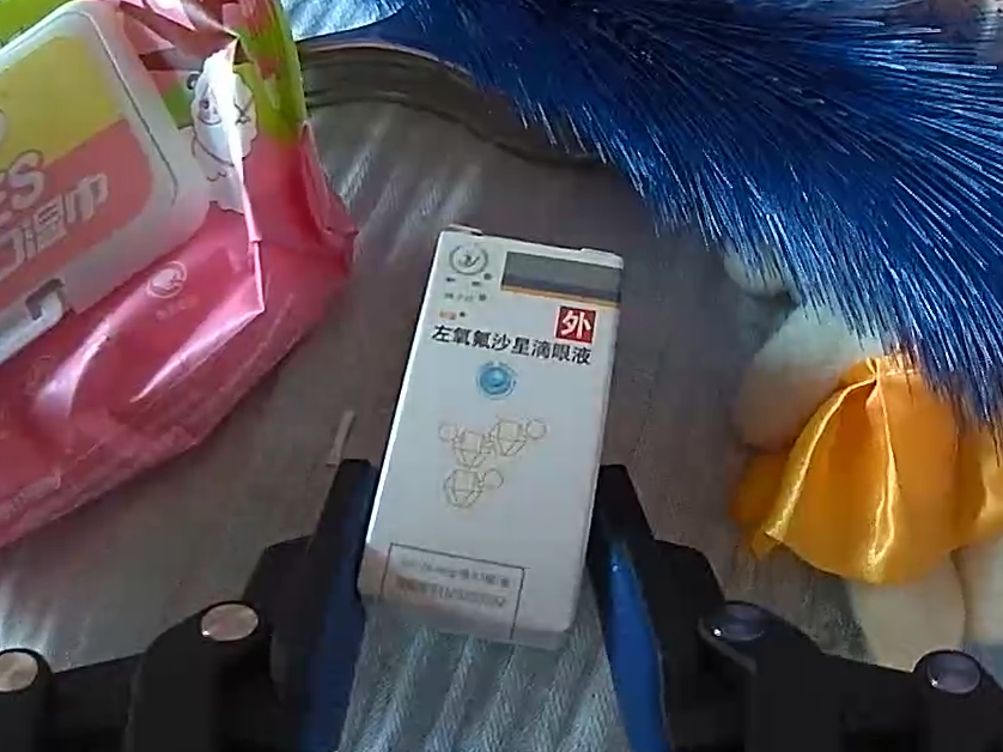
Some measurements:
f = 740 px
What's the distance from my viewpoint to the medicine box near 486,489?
The camera is separated from the medicine box near 486,489 by 4.0 in.
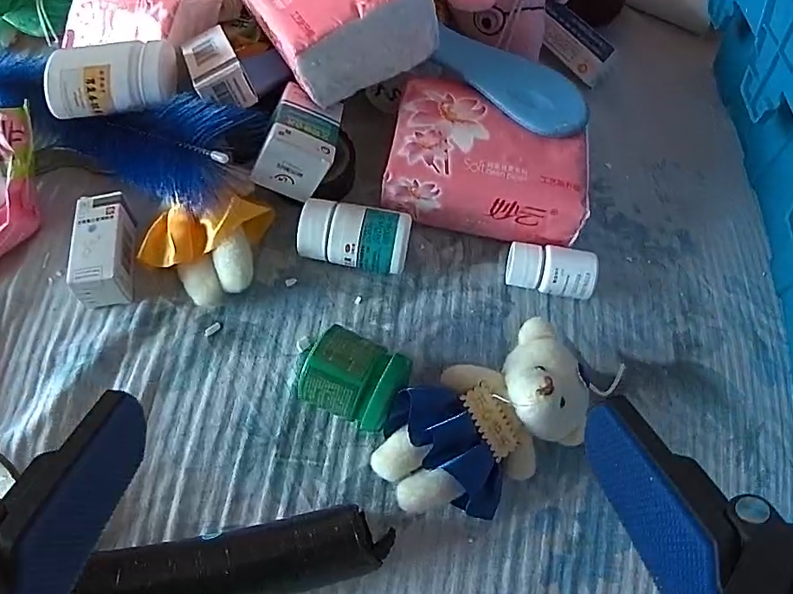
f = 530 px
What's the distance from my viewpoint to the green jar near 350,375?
The camera is separated from the green jar near 350,375 by 9.2 in.
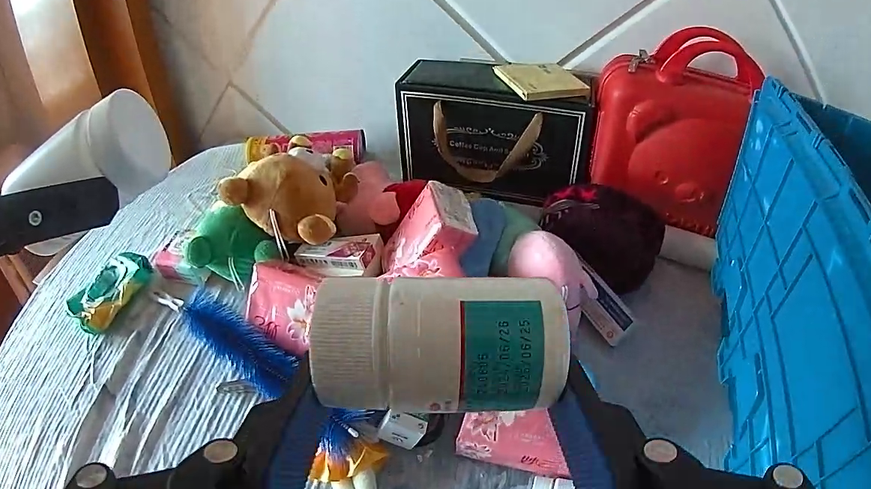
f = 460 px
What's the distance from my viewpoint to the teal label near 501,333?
The camera is separated from the teal label near 501,333 by 3.9 in.
